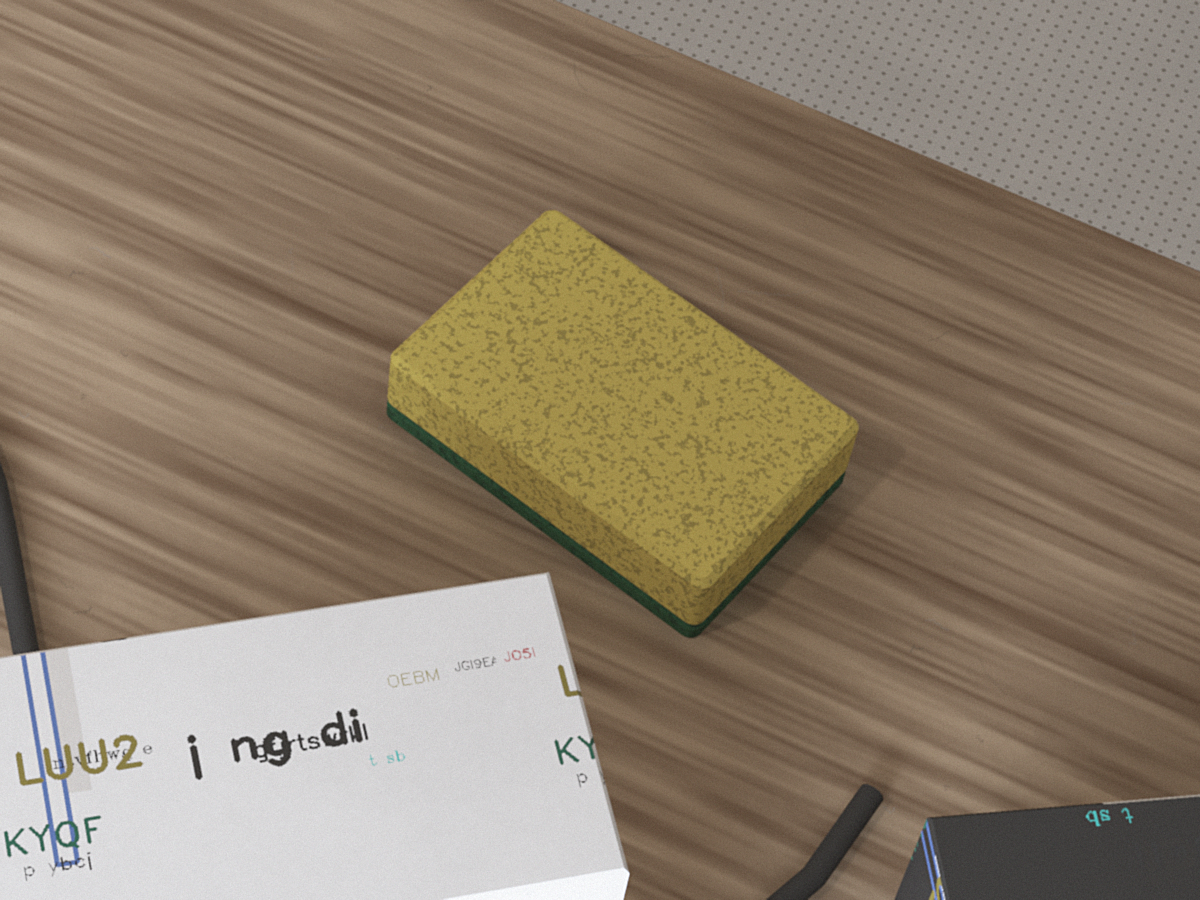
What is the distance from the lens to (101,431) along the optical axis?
2.842 ft

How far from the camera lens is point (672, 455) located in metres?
0.846

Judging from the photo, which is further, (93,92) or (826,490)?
(93,92)

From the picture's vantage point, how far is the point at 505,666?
1.925ft

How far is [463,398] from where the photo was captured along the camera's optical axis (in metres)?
0.849

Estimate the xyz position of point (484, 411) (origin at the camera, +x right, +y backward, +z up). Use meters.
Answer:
(-0.030, -0.848, 0.010)

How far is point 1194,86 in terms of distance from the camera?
5.864ft

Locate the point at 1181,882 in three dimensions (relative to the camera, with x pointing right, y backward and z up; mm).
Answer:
(127, -708, -95)

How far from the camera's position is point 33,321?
2.899 feet

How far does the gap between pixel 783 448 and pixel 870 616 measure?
5.1 cm

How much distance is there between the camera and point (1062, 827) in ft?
2.337

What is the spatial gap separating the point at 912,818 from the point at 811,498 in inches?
3.60

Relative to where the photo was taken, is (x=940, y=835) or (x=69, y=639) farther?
(x=69, y=639)

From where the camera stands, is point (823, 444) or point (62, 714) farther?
point (823, 444)

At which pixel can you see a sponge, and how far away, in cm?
[620,421], 85.0 cm

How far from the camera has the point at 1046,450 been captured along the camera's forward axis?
2.931ft

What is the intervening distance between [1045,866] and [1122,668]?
6.28 inches
